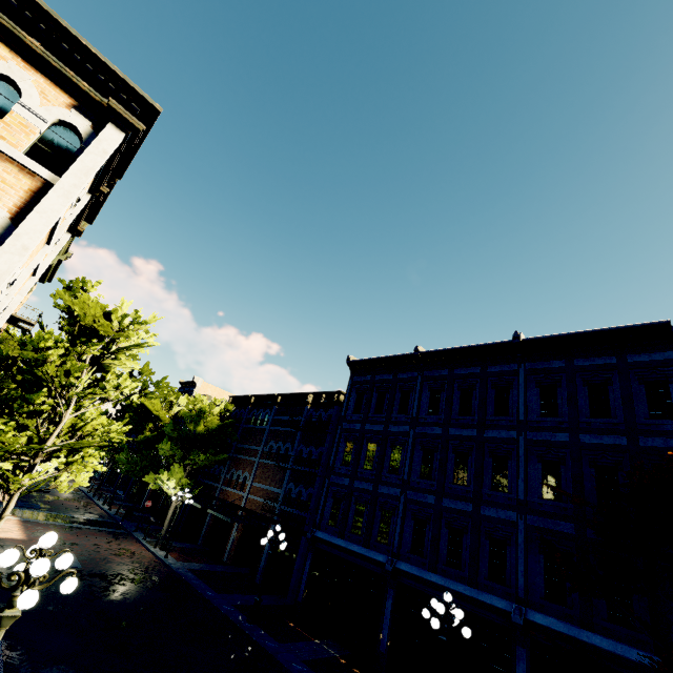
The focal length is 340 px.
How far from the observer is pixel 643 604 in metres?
9.46

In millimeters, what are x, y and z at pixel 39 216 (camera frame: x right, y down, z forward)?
(-5100, -2067, 5777)

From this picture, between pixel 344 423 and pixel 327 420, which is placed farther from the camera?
pixel 327 420

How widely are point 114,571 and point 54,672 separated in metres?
8.86

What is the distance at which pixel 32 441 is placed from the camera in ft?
46.2

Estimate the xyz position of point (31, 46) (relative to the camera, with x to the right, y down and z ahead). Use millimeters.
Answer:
(-5472, -5189, 6027)

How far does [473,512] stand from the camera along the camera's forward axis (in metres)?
13.2

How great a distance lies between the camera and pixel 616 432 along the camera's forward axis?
11453mm

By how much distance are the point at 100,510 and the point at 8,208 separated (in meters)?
32.3

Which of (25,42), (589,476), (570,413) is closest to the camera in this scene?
(25,42)

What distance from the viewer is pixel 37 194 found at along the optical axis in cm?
593

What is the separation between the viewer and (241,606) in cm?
1577

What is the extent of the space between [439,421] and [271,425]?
48.7ft

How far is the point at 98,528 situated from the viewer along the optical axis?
2294 cm

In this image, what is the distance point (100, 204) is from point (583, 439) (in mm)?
18223

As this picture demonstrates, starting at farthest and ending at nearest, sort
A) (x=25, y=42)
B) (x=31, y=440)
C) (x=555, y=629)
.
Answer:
(x=31, y=440), (x=555, y=629), (x=25, y=42)

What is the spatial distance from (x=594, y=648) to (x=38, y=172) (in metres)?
17.4

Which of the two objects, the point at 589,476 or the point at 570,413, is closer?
the point at 589,476

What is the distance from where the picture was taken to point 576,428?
12266 millimetres

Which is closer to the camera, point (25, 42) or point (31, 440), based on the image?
point (25, 42)

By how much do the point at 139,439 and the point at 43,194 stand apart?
27.5 m

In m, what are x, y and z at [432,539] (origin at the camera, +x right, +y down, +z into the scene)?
(3.93, 8.31, 13.74)

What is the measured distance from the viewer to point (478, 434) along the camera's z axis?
14.5m
